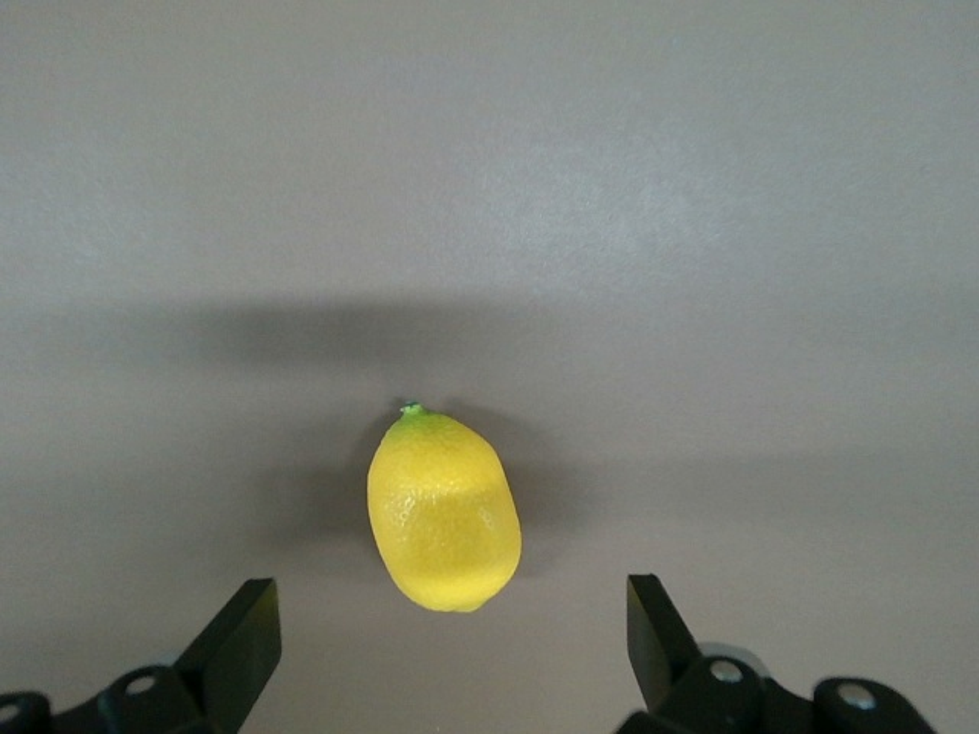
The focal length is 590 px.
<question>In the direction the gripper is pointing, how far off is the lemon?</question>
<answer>6.5 cm</answer>
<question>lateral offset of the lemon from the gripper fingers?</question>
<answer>0.7 cm left</answer>
